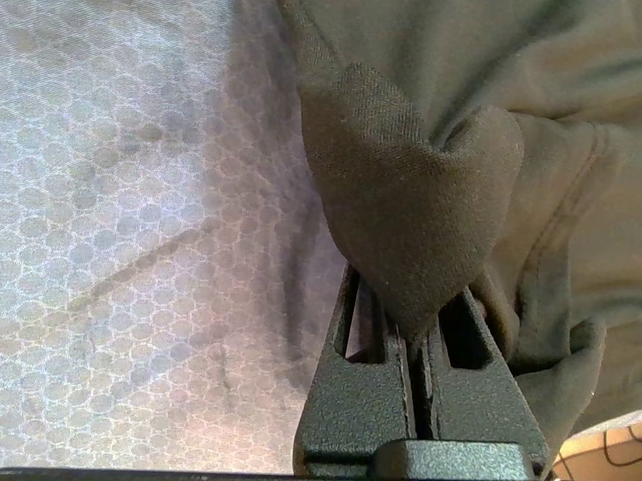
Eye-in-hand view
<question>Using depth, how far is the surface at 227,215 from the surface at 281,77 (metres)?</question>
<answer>My estimate is 0.054m.</answer>
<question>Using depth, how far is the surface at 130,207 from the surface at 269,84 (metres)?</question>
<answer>My estimate is 0.064m.</answer>
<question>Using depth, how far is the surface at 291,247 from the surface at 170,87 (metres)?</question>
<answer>My estimate is 0.070m.</answer>
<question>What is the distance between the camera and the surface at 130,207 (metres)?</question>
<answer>Its depth is about 0.152m.</answer>
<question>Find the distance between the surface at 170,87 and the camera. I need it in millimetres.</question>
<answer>About 149mm.</answer>
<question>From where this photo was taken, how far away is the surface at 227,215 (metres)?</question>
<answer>Looks like 0.162m.</answer>
